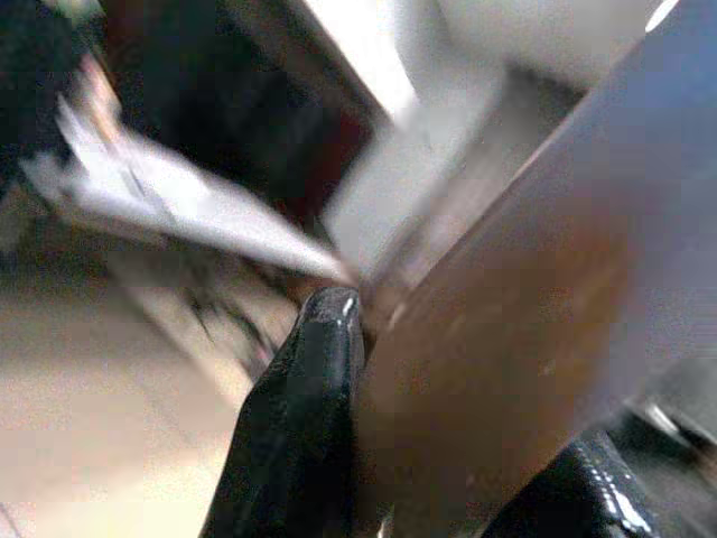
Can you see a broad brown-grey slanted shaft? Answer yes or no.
yes
